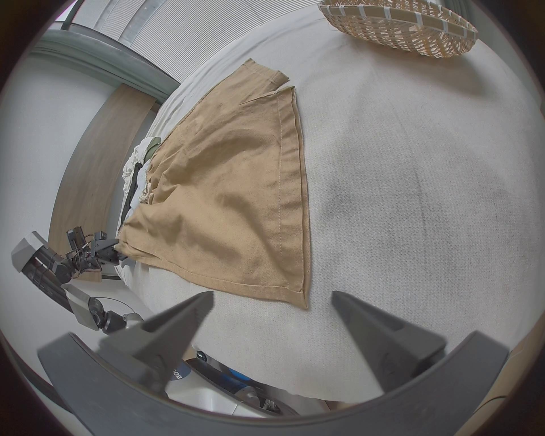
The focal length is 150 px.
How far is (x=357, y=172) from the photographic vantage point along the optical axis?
0.104 meters

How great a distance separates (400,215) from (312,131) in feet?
0.363

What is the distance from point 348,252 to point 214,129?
0.745 ft

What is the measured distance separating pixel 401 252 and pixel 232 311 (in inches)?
6.50

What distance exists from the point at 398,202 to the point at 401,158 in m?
0.037

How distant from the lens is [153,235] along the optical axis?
0.834 feet

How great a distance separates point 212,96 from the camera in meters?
0.297

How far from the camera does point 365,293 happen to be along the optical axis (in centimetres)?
8.7

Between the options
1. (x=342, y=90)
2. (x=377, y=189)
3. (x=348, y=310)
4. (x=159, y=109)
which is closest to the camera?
(x=348, y=310)

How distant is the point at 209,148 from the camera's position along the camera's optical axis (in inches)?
7.64

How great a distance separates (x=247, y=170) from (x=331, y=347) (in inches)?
7.58

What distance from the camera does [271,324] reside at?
0.118 metres

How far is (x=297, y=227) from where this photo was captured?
0.386 feet

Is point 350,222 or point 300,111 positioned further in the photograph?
point 300,111

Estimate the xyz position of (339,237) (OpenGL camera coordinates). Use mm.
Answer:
(51, -14, -104)

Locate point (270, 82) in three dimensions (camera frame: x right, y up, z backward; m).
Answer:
(-0.002, 0.216, -0.183)

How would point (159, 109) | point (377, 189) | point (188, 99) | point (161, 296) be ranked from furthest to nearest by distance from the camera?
1. point (159, 109)
2. point (188, 99)
3. point (161, 296)
4. point (377, 189)

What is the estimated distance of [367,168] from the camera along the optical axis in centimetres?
10.0

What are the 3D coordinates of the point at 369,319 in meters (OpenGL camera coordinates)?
(0.048, -0.050, -0.055)

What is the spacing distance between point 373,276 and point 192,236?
0.208 metres

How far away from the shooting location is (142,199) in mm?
321

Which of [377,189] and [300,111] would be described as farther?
[300,111]

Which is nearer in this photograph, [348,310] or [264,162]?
[348,310]
